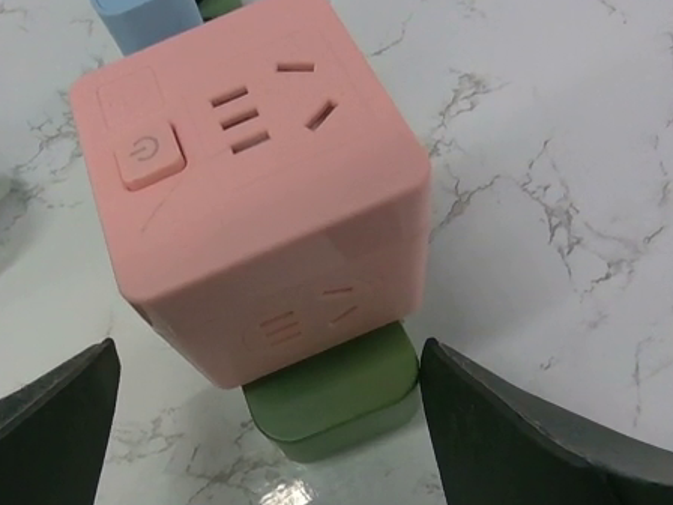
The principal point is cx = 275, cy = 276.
Taking the point where the gripper's fingers meet when closed as the origin, give the x, y, z location of the pink plug in centimeters along the camera axes, x right, y down, z forward.
[-0.1, -4.0, -4.1]

